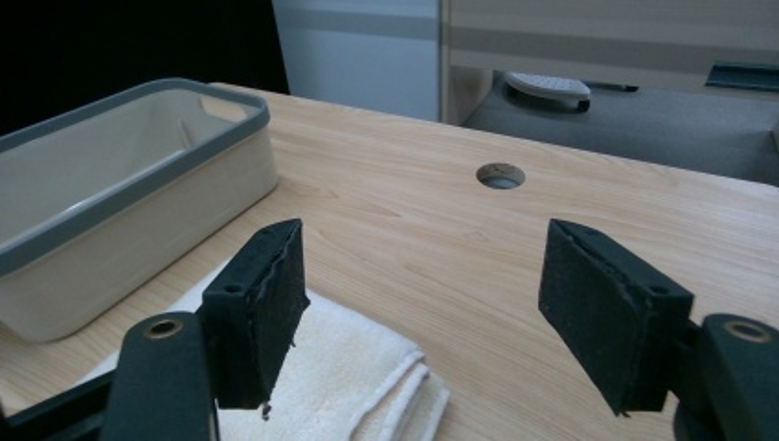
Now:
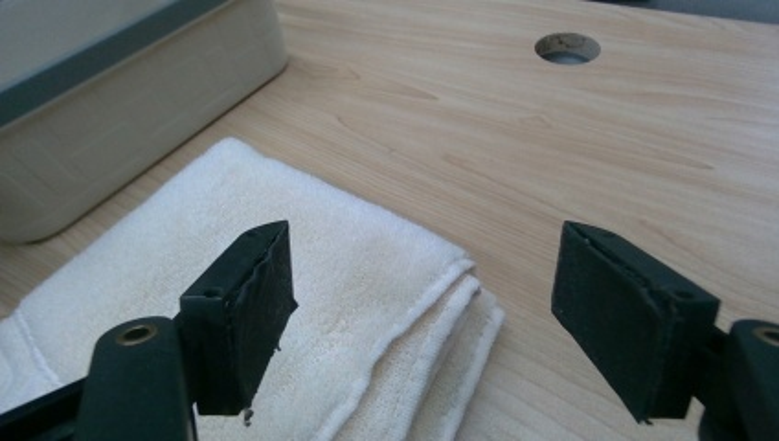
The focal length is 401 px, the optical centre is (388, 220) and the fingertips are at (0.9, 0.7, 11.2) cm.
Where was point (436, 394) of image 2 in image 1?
out of view
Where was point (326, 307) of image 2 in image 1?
[315, 391]
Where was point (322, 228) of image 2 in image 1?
[311, 329]
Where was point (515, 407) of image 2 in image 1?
out of view
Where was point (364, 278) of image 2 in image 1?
[343, 367]
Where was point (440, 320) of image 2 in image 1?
[399, 398]
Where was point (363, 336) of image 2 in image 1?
[343, 412]
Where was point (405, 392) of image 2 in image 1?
out of view
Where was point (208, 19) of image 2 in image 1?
[220, 157]
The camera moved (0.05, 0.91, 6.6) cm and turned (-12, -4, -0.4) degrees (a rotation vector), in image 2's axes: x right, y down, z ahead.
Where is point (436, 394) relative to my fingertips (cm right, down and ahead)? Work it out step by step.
In image 1: out of view, so can't triangulate
Depth ≈ 14.3 cm
Right of the camera = (x − centre x) × depth ÷ focal length = (436 − 388) × 14.3 ÷ 401 = 1.7 cm
Down from the camera = (y − centre y) × depth ÷ focal length = (394 − 220) × 14.3 ÷ 401 = 6.2 cm
From the fingertips = (right, down, depth) − fingertips = (1.7, 6.2, 14.3) − (0.9, 0.7, 11.2) = (0.8, 5.5, 3.1) cm
Between the fingers? no
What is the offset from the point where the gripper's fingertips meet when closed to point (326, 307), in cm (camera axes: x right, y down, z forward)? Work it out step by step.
In image 1: (315, 391)
Lens distortion: small
With the camera's turn undone = (315, 391) rotated by (12, 4, 0.4) degrees = (346, 297)
Disparity in x = 346 − 326 = 20 px
Pixels from centre = 346 − 388 = -42 px
Depth = (focal length × move right − pixels from centre × move ahead) ÷ disparity = (401 × 0.05 − (-42) × 6.6) ÷ 20 = (20.05 − (-277.2)) ÷ 20 = 297.25 ÷ 20 = 14.9 cm
Right of the camera = (x − centre x) × depth ÷ focal length = (326 − 388) × 14.9 ÷ 401 = -2.3 cm
Down from the camera = (y − centre y) × depth ÷ focal length = (307 − 220) × 14.9 ÷ 401 = 3.2 cm
From the fingertips = (right, down, depth) − fingertips = (-2.3, 3.2, 14.9) − (0.9, 0.7, 11.2) = (-3.2, 2.5, 3.7) cm
Between the fingers? no
